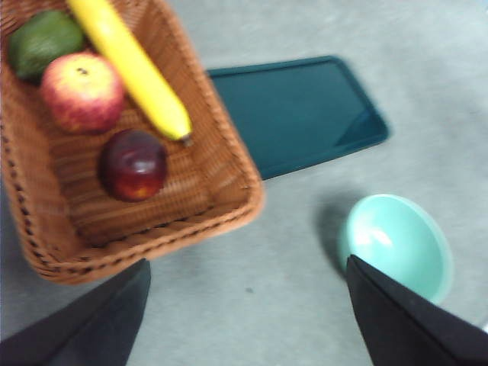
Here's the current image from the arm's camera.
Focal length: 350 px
Q: Which sideways direction, as seen in the image, moves the gripper toward the red-orange apple?
A: left
Q: The plum left or right of gripper?
A: left
Q: On screen, relative to the red-orange apple, is the brown wicker basket at (229, 207) up or down?
A: down
Q: As the camera sees it, how much left or right, up or down, and forward or back does the plum at (135, 163) need to travel to get to the brown wicker basket at (229, 207)? Report lengths in centimetres. Count right and up and forward as positive.
A: (7.8, -3.9, 3.7)
Q: Taking the plum as the fixed target, in which direction, right or left, must the dark green tray at (297, 114) travel within the frame?
A: left
